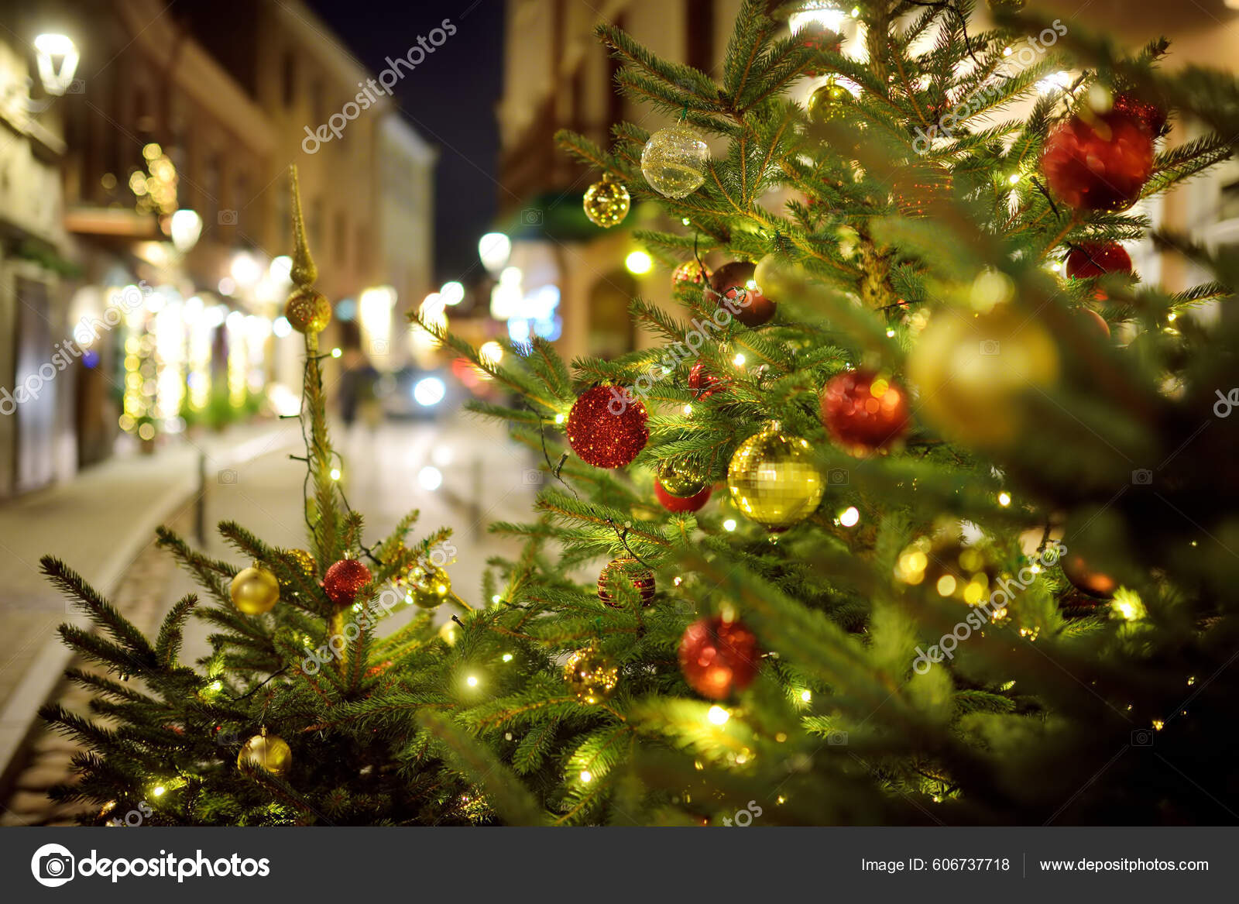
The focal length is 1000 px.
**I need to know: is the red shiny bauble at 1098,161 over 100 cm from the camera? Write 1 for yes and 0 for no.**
0

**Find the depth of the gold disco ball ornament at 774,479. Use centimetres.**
I'd estimate 86 cm.

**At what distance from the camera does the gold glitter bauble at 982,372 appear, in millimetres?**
The gold glitter bauble at 982,372 sits about 491 mm away.

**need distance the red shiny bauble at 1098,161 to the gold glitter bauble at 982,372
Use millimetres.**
Around 312 mm.

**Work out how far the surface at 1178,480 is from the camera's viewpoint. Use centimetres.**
51 cm or so.

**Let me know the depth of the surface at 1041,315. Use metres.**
The surface at 1041,315 sits about 0.49 m away.

